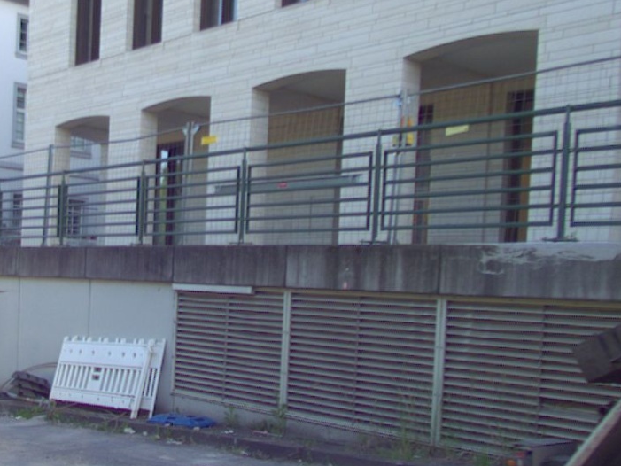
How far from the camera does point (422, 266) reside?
31.1 feet

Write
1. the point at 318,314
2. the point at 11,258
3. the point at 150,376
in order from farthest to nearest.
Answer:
the point at 11,258, the point at 150,376, the point at 318,314

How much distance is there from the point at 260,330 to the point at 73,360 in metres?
3.62

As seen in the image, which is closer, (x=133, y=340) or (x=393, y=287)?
(x=393, y=287)

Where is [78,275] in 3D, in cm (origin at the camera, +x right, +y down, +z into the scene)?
(-349, 61, 1322)

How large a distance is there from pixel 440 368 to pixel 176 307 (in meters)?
4.04

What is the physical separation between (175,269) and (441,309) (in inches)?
155

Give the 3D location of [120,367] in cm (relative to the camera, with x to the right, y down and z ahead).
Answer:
(-262, 183, 1226)

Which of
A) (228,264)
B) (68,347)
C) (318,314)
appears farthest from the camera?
(68,347)

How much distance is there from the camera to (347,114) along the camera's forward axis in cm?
1734

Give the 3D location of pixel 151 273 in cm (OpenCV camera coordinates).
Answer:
(-217, 53, 1219)

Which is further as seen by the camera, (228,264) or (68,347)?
(68,347)

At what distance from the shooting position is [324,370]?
1034 centimetres

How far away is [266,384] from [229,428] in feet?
2.54

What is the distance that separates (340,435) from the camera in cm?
1011

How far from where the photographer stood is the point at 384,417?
9.78m

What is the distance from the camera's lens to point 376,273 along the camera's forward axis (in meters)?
9.84

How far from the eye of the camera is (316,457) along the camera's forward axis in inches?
371

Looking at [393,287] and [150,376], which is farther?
[150,376]

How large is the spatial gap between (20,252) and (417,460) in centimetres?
812

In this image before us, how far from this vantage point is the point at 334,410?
33.4ft

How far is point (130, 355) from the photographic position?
12.2 metres

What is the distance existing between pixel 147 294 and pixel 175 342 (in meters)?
0.90
